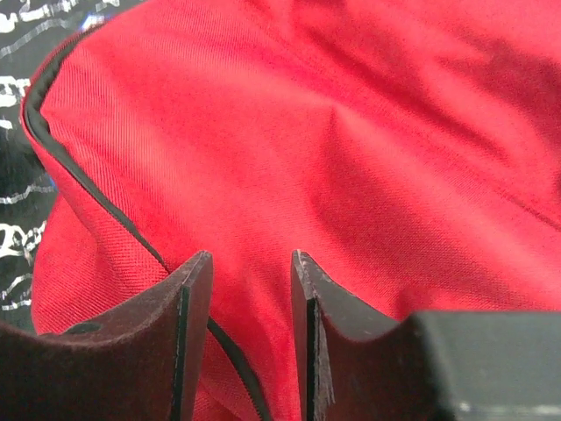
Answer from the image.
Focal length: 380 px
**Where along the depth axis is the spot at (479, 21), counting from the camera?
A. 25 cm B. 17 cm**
B

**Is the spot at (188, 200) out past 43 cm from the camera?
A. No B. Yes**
A

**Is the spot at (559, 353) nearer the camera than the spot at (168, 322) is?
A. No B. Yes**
B

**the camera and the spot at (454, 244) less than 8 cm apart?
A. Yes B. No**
B

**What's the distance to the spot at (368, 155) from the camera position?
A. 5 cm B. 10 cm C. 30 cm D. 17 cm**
D

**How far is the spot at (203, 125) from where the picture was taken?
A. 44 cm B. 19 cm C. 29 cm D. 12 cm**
B

